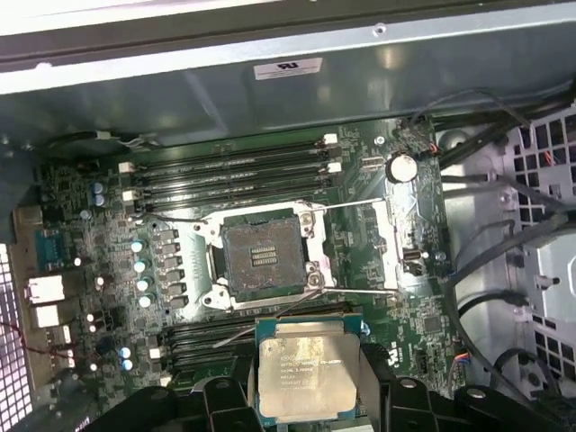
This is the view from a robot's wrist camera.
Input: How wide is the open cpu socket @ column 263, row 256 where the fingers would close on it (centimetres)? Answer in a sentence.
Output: To fit around the open cpu socket @ column 263, row 256, the fingers should spread 8.7 cm.
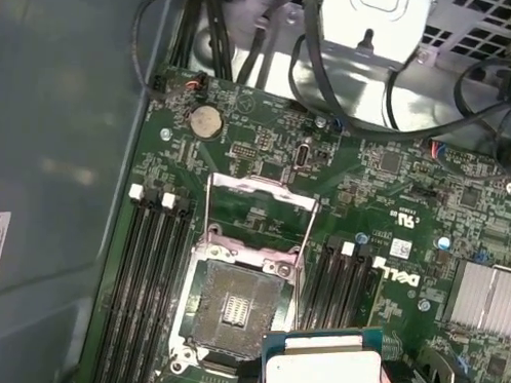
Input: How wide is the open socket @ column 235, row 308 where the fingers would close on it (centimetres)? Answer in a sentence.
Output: To fit around the open socket @ column 235, row 308, the fingers should spread 7.5 cm.
